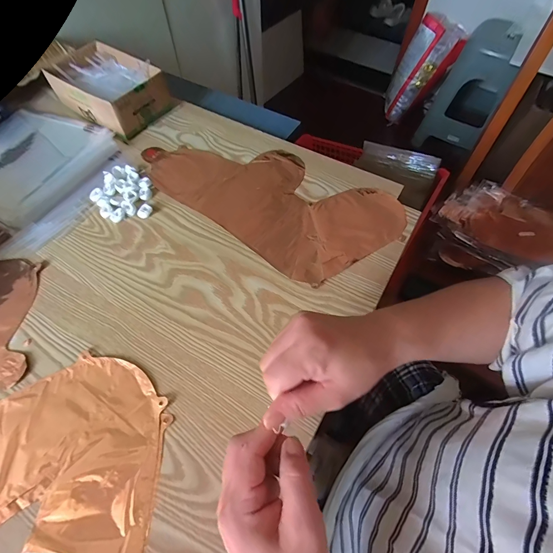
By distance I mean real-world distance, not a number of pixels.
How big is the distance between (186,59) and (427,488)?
154.2 centimetres

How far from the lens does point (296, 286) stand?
42.1 centimetres

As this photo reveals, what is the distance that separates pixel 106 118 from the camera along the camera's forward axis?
56.0cm

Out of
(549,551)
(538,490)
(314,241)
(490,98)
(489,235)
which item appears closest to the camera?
(549,551)

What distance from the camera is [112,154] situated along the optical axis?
1.832ft

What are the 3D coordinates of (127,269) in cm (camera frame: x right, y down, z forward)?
(-20.8, -1.0, 43.7)

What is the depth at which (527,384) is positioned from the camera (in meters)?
0.27

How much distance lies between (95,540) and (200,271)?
0.958ft

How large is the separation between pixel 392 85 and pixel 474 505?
91.41 inches

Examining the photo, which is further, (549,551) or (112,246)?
(112,246)

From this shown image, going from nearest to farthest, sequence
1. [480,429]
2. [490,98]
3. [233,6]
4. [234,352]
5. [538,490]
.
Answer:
[538,490], [480,429], [234,352], [233,6], [490,98]

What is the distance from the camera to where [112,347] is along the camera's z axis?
380 mm

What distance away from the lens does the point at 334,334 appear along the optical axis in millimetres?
235

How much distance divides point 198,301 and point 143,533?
0.780ft

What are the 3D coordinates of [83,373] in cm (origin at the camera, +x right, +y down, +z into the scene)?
(-22.4, 11.2, 36.5)

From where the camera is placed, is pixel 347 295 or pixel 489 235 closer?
pixel 347 295

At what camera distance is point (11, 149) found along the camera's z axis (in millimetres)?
558

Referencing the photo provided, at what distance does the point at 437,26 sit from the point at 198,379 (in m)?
2.49

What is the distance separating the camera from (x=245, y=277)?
0.43 meters

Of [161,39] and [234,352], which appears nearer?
[234,352]

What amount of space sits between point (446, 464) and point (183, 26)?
1.53 meters

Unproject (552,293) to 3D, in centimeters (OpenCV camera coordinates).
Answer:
(23.6, 1.5, 26.5)

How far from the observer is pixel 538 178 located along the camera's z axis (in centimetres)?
78.6
